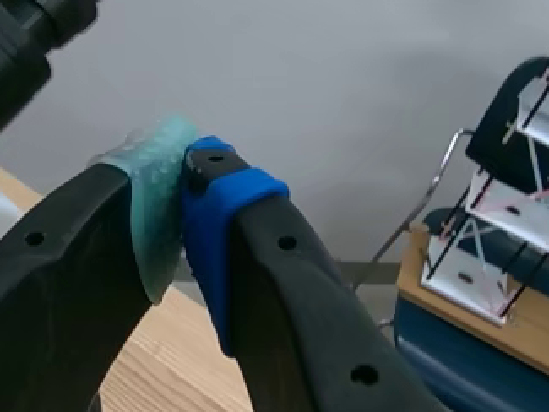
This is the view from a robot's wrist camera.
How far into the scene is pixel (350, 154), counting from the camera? 143 cm.
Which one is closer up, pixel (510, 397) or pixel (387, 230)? Pixel (510, 397).
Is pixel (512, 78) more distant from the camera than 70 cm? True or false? True.
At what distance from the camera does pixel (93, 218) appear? 9 cm.
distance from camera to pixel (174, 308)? 58 cm.
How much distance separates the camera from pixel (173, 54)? 121 cm.
